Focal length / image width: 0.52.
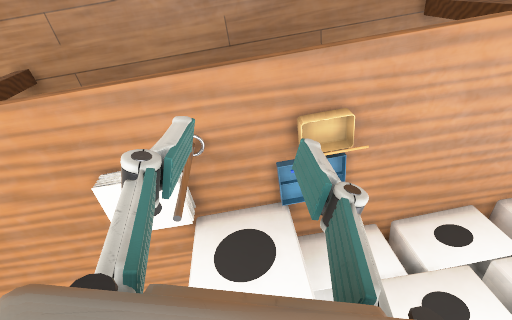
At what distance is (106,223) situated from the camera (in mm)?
858

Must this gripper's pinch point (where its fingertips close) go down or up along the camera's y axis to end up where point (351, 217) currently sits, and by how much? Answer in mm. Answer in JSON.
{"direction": "down", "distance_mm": 27}

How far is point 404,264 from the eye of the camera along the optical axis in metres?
0.946

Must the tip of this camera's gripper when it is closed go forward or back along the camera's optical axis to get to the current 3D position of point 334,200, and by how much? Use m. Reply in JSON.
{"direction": "back", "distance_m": 0.039}

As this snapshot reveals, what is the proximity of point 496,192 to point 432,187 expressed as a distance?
259 mm

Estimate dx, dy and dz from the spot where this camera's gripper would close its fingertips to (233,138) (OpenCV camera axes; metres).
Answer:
(-0.055, -0.056, 0.567)

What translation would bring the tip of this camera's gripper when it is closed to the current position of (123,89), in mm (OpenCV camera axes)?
(-307, -164, 469)

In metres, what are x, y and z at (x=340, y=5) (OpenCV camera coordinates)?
(0.391, -0.714, 1.256)

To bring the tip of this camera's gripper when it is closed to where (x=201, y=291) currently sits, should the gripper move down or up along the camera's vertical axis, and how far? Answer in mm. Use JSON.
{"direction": "down", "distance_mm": 31}

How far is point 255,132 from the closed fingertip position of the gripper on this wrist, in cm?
56.9

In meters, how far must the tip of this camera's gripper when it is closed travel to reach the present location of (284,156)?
0.622

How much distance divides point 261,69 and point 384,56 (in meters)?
0.301

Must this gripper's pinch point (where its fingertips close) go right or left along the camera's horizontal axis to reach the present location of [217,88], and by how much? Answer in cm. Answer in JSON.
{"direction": "left", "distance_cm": 8.8}

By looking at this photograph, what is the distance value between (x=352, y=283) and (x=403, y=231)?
990mm

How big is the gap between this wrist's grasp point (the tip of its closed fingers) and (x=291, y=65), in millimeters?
535

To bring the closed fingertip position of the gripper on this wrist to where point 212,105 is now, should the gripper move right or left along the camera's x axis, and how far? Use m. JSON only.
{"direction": "left", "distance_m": 0.103}

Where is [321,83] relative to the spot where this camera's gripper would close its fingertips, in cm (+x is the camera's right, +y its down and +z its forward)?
(17.0, -18.9, 50.8)

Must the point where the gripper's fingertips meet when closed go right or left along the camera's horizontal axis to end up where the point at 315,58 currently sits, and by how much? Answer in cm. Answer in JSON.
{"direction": "right", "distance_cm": 14.8}

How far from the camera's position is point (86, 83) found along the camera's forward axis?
1330 mm

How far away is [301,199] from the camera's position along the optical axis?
2.827 feet
